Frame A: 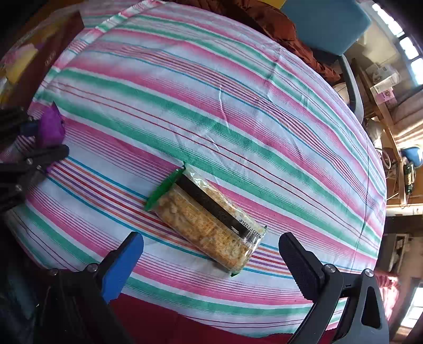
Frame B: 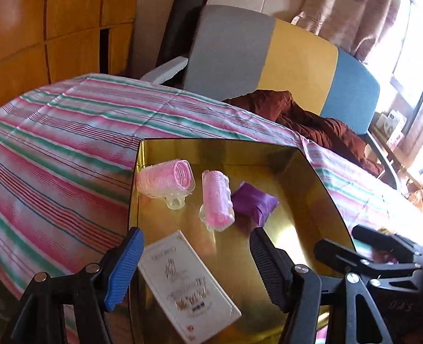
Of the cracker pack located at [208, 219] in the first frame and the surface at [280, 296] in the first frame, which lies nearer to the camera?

the cracker pack located at [208, 219] in the first frame

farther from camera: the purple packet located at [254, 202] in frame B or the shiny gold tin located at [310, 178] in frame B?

the shiny gold tin

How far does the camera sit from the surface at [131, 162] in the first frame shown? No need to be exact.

14 cm

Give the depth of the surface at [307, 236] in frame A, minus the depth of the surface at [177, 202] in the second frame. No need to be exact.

-7 cm

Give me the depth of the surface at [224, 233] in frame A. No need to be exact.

13 cm

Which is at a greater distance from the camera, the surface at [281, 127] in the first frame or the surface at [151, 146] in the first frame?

the surface at [281, 127] in the first frame

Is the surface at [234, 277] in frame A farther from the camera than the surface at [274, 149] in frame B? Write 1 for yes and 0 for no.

0

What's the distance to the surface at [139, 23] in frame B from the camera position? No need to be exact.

96 cm

